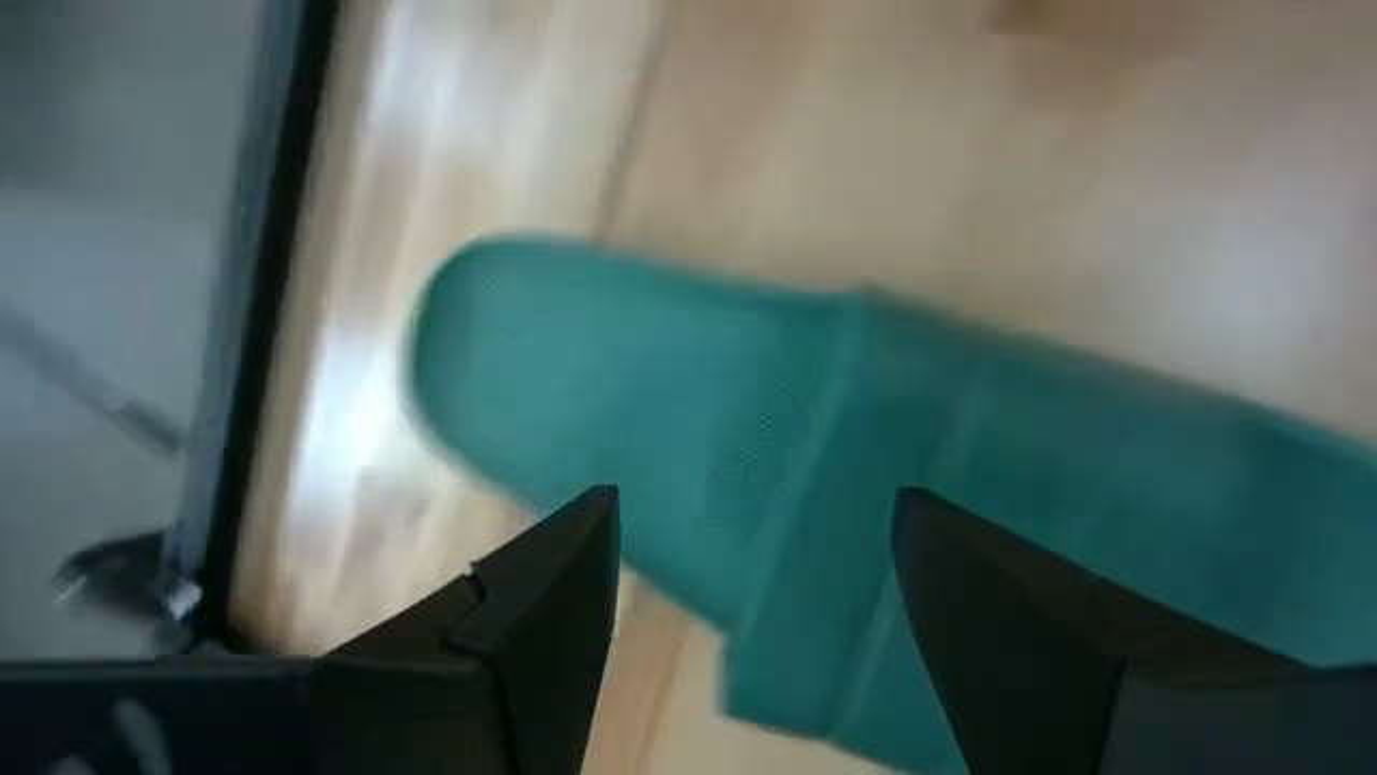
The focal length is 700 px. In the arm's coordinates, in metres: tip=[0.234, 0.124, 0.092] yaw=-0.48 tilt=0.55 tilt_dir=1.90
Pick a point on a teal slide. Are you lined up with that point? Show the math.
Teal slide: pixel (835, 485)
Going straight down, the gripper lands at: (817, 492)
Offset right in the image ≈ 0.004 m
Offset up in the image ≈ 0.002 m
Image right, in the arm's axes = (cos(yaw), sin(yaw)) = (cos(-0.48), sin(-0.48)) = (0.887, -0.462)
Image up, in the arm's axes = (-sin(yaw), cos(yaw)) = (0.462, 0.887)
Move = offset right * image right + offset up * image up = 0.004 * (0.887, -0.462) + 0.002 * (0.462, 0.887) = (0.004, 0.000) m
Goal = tip + move = (0.234, 0.124) + (0.004, 0.000) = (0.238, 0.124) m
Distance to move = sqrt(0.004^2 + 0.000^2) = 0.004 m
Lined up (within 0.02 m)? 0.004 < 0.02, so yes
